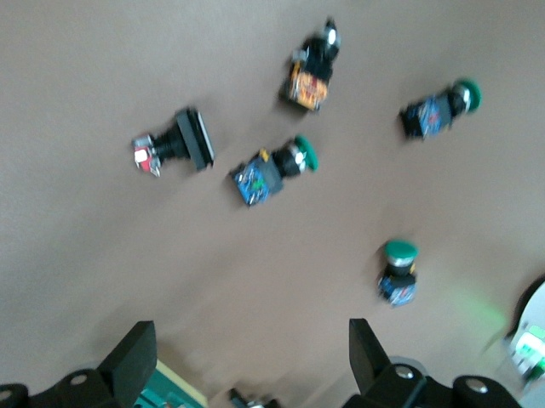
The straight-line distance between the gripper tips and the load switch at (174,393) is 237 millimeters.
